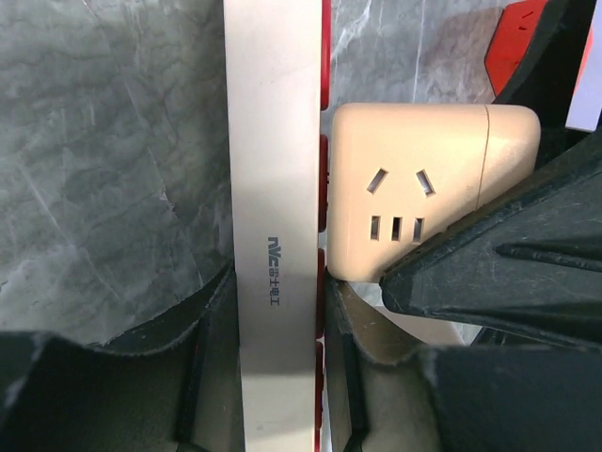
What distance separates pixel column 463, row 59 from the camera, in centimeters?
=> 28.2
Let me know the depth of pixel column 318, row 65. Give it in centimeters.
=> 10.8
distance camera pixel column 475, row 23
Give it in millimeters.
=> 285
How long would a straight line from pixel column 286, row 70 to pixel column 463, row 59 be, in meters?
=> 0.234
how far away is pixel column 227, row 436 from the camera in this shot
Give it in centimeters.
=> 11.0
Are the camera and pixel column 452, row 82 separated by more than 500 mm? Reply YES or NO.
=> NO.
